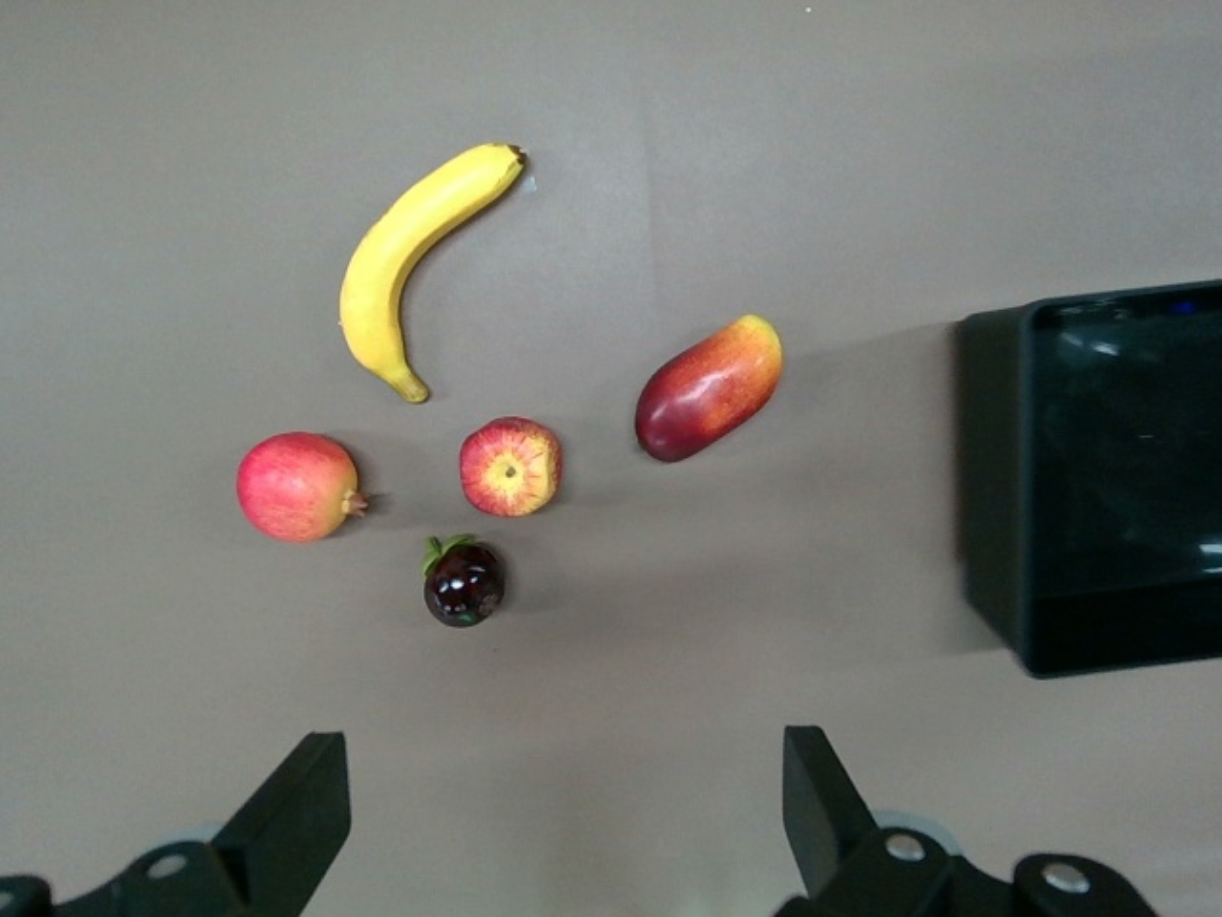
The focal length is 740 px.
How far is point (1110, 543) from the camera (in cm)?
57.7
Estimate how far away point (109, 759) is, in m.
0.599
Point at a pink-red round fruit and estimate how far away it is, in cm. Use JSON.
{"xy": [298, 491], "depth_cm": 49.1}
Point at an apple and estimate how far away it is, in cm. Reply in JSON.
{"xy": [510, 457], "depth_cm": 49.4}
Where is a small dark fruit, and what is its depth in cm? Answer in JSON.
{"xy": [464, 572], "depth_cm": 52.5}
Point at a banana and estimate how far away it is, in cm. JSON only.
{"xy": [482, 172], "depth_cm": 48.4}
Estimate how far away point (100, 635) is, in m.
0.578
